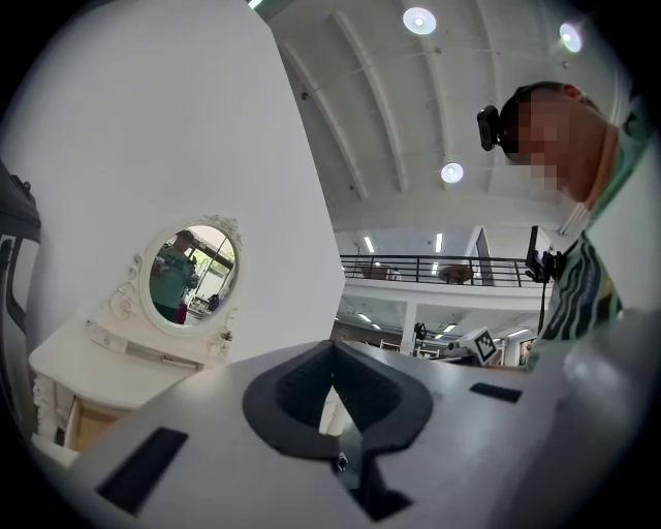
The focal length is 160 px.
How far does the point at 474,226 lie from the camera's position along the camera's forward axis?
400.4cm

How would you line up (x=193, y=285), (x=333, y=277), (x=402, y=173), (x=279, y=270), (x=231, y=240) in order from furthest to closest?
1. (x=402, y=173)
2. (x=333, y=277)
3. (x=279, y=270)
4. (x=231, y=240)
5. (x=193, y=285)

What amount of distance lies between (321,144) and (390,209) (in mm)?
3165

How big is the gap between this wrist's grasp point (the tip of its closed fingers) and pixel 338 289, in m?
2.024

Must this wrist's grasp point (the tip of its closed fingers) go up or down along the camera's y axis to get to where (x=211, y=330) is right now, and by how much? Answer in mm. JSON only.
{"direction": "down", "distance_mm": 324}

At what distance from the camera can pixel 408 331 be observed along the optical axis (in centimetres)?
296.2

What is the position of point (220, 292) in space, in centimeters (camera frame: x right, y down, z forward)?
(-65.3, 17.1, 80.7)

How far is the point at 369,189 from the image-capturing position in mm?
5171

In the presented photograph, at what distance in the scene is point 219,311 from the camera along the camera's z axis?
2.556 feet

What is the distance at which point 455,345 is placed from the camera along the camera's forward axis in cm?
27.0

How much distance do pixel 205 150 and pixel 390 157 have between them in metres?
5.052

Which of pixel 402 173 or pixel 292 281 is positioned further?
pixel 402 173

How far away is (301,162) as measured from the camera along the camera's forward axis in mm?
1350

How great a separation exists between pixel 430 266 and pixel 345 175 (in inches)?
156.75

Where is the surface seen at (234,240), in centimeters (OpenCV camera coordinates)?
(-57.4, -14.4, 84.7)

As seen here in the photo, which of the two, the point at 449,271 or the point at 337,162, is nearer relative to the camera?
the point at 449,271

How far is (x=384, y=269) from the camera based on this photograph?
4239 mm

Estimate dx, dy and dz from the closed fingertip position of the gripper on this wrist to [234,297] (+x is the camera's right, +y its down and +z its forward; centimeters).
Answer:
(-59.4, 14.9, 75.0)

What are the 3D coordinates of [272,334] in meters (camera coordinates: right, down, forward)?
(-0.458, 0.550, 1.122)

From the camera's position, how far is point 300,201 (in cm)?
136.1

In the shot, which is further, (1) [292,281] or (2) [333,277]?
(2) [333,277]

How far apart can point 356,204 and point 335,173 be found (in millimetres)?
1442

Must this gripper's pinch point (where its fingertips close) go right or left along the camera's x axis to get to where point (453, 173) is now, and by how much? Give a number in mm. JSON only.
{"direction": "right", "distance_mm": 2747}

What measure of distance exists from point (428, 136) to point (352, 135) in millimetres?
2167

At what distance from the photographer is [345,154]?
4259 millimetres

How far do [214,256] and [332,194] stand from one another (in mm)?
5578

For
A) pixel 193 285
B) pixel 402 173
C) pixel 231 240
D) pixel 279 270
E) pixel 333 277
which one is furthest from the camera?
pixel 402 173
